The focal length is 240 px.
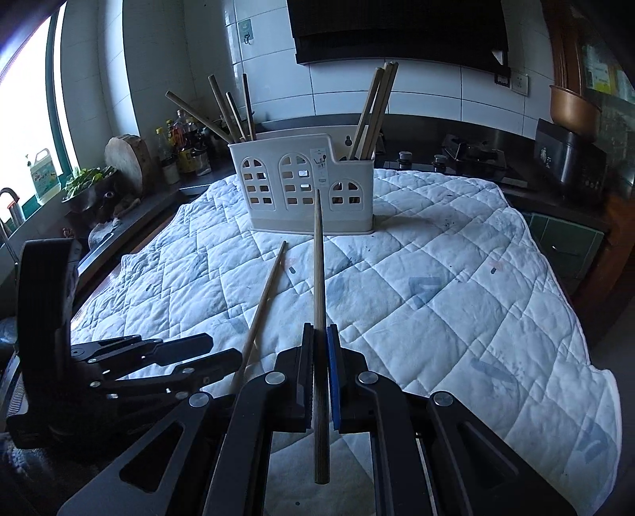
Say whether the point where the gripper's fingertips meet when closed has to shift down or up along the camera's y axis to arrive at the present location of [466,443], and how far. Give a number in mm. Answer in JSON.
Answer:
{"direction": "down", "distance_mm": 17}

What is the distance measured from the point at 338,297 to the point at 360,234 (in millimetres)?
123

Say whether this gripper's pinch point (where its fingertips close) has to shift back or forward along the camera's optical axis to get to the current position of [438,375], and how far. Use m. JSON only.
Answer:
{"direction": "forward", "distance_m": 0.040}

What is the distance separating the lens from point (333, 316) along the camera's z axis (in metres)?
0.232

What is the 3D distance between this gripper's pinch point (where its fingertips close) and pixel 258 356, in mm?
100

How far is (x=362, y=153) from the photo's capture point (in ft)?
0.851

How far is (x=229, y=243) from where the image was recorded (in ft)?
1.159

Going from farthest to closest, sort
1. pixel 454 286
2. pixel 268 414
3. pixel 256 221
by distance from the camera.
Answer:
pixel 256 221, pixel 454 286, pixel 268 414

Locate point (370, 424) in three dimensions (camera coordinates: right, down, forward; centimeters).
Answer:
(1.8, 5.0, 6.7)

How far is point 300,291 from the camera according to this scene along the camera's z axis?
26.2 centimetres

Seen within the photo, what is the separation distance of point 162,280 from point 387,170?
505 millimetres

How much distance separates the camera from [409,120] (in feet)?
2.710

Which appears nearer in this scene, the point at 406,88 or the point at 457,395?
the point at 457,395

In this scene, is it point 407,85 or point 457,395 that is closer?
point 457,395

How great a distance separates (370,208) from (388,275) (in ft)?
0.328

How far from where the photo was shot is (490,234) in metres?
0.299

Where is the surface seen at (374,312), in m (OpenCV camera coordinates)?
(0.056, 0.041, 0.230)

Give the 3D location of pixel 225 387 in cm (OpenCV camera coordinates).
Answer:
(-7.8, 10.0, 18.2)

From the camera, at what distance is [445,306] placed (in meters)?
0.221

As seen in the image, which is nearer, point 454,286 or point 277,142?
point 454,286

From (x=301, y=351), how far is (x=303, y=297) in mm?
155

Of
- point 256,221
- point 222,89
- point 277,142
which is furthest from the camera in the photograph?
point 222,89

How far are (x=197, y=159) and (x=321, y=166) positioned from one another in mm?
749

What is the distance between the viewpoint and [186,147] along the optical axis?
778mm

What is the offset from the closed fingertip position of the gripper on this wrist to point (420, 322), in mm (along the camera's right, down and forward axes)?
(97, 12, 83)

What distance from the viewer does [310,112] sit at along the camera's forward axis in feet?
3.092

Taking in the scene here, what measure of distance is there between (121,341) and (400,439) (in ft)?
0.655
